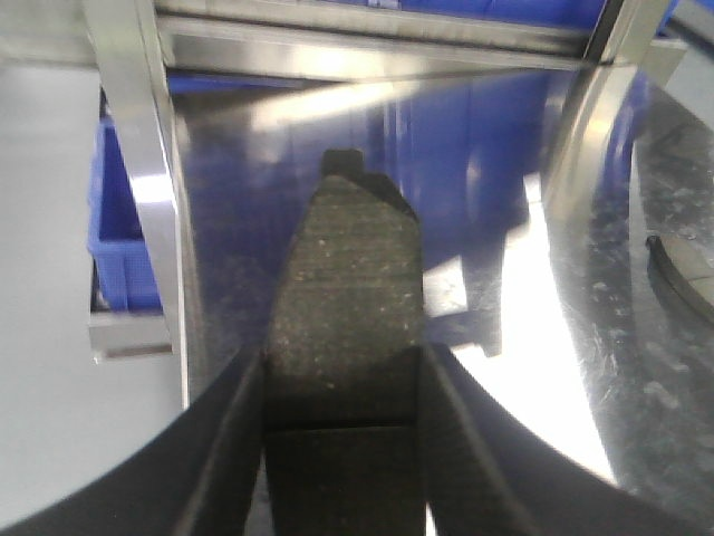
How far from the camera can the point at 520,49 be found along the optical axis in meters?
0.76

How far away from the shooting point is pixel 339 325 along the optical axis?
0.394 feet

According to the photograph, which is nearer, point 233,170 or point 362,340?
point 362,340

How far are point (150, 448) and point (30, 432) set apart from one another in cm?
132.3

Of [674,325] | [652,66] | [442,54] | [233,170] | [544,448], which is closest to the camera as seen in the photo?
[544,448]

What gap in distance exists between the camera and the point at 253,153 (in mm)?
545

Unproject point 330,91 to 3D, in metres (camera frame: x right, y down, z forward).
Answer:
(-0.016, -0.180, 0.651)

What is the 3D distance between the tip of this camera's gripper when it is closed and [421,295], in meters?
0.03

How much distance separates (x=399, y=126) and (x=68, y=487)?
3.308 ft

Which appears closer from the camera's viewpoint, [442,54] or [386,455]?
[386,455]

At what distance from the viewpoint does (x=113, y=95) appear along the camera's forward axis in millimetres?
591

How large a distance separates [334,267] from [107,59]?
0.54m

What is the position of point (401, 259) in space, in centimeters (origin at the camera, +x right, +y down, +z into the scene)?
(1.3, 0.4, 12.3)

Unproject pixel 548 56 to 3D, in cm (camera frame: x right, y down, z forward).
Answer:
(28.1, -25.8, 76.5)

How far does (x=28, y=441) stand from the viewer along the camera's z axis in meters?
1.16

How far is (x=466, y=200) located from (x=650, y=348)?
0.20 meters

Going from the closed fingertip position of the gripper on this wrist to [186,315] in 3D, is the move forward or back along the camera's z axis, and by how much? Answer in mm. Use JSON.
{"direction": "forward", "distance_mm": 273}

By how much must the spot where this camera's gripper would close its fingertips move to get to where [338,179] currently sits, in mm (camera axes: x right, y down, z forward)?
(-2, -45, 7)

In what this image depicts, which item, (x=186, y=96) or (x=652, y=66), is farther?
(x=652, y=66)

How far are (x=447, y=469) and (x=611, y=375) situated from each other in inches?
13.47

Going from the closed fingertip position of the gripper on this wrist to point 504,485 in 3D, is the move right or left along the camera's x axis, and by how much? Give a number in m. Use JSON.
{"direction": "right", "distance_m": 0.020}

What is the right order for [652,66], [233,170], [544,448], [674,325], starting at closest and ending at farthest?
[544,448]
[674,325]
[233,170]
[652,66]

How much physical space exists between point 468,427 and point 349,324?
0.04 meters

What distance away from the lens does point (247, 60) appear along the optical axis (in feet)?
2.04

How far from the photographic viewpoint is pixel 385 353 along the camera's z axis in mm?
120

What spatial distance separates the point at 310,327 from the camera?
0.393ft

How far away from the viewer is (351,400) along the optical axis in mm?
119
